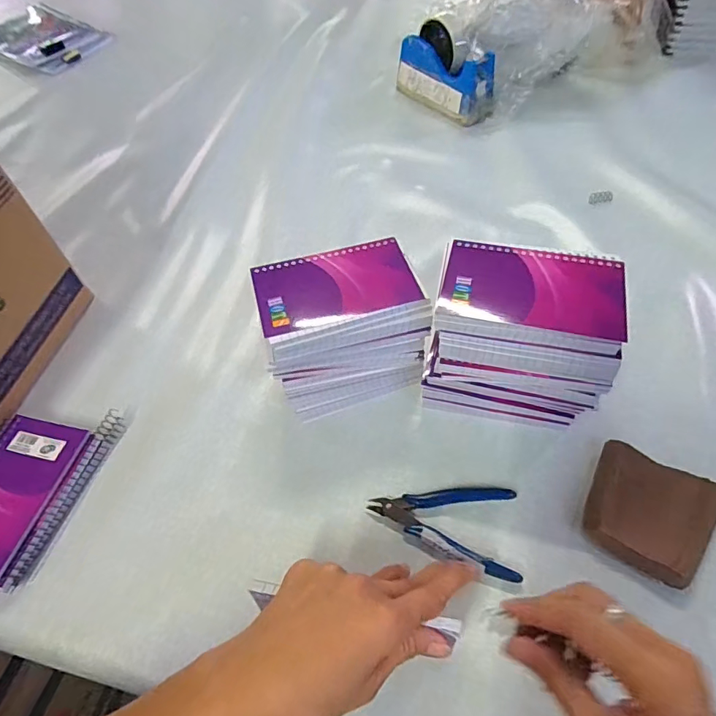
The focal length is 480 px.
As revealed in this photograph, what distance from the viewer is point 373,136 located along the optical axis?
2.437 feet

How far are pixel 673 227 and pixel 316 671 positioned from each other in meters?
0.612

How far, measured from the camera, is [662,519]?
36.6cm

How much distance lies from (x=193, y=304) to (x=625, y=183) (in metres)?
0.570

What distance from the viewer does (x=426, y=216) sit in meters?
0.621

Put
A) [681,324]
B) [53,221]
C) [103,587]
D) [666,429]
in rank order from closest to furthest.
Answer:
[103,587]
[666,429]
[681,324]
[53,221]

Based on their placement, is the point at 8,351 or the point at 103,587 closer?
the point at 103,587

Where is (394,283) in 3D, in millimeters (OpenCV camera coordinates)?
(30, -61, 390)

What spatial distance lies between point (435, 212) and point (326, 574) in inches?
19.22

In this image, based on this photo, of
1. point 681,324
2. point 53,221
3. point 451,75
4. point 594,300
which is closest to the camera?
point 594,300

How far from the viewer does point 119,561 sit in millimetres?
386

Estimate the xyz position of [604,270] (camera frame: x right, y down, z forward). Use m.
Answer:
(0.185, -0.066, 0.361)

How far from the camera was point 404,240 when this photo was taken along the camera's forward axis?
584 millimetres

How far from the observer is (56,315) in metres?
0.507

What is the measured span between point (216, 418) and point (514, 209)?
0.449 m

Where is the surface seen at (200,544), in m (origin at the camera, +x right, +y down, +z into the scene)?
(-0.128, 0.152, 0.391)

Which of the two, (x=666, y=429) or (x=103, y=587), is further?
(x=666, y=429)

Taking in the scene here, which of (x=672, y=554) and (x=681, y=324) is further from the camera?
(x=681, y=324)

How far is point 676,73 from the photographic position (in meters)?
0.819

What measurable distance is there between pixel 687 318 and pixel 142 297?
60.5cm

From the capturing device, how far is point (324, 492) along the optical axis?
41.6 cm

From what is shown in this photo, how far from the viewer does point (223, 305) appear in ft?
1.758

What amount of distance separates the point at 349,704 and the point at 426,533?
153 millimetres
